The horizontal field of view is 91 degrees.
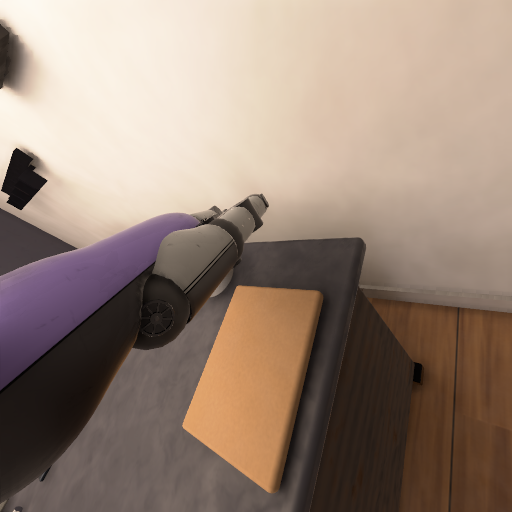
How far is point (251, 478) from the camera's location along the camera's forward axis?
262 millimetres

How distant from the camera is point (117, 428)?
447mm

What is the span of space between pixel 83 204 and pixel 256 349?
146.8 cm

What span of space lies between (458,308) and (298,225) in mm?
627

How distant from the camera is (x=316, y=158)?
0.549m

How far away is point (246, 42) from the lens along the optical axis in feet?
1.313

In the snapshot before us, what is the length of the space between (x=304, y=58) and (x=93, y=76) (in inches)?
19.32

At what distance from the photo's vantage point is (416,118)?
40.8 cm

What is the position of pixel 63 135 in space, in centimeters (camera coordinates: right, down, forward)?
(-64.0, -40.1, 83.6)

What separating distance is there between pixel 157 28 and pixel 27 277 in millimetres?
532

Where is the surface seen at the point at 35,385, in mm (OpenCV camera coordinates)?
(-61, 36, 70)

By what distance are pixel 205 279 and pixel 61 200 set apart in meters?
1.748

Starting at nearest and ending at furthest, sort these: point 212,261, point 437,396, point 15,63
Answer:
1. point 212,261
2. point 15,63
3. point 437,396

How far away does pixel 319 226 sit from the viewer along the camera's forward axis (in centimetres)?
76.8

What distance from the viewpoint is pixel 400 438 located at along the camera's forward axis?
0.678 meters

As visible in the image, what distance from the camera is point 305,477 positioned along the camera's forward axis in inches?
9.90

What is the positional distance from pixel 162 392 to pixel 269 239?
2.110 feet

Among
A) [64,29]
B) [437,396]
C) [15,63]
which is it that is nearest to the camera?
[64,29]

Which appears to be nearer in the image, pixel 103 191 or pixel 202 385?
pixel 202 385

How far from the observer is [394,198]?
56.9 centimetres

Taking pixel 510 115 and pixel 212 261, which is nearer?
pixel 212 261

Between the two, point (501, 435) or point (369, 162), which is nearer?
point (369, 162)

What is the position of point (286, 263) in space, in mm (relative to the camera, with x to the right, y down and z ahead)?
(51, 12, 417)
